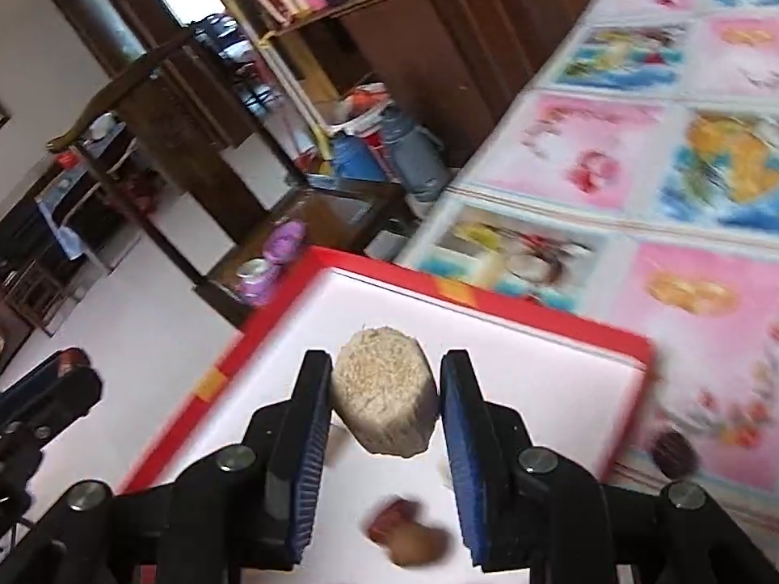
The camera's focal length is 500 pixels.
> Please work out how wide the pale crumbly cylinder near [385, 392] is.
0.021 m
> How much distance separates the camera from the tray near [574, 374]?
0.238 m
